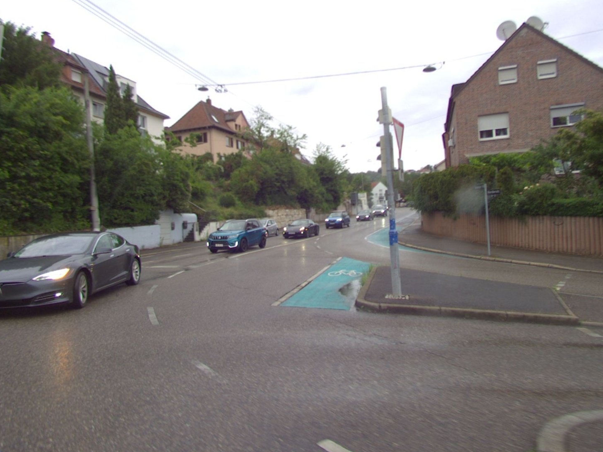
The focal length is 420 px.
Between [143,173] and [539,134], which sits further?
[539,134]

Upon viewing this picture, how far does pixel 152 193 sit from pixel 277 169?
26354mm

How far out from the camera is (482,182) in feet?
72.3

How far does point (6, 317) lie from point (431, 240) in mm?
25024

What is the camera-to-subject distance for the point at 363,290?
10.6 meters

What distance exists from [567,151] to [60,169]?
22480 millimetres

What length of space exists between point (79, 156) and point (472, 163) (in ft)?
71.7

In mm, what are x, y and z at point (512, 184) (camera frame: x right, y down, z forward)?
(10316, -1962, 20507)

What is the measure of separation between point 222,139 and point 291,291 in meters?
47.7

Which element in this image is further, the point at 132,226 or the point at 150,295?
the point at 132,226

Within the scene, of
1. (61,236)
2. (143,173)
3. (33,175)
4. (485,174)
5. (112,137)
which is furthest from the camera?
(112,137)

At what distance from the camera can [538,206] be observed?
19.3 metres

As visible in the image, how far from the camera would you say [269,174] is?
47518 mm

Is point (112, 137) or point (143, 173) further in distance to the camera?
point (112, 137)

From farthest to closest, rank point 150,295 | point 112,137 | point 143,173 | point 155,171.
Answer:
1. point 112,137
2. point 155,171
3. point 143,173
4. point 150,295

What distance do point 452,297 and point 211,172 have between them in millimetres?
39058

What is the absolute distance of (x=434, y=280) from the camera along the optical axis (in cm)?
1207

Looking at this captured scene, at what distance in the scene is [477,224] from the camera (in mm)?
22857

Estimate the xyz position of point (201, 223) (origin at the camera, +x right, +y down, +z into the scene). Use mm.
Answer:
(-8418, -225, 34655)

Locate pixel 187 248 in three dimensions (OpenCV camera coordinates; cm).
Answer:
(-876, 164, 3162)

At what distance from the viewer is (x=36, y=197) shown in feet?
62.0

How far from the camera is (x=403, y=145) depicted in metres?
8.14

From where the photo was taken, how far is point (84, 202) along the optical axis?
21.4 meters
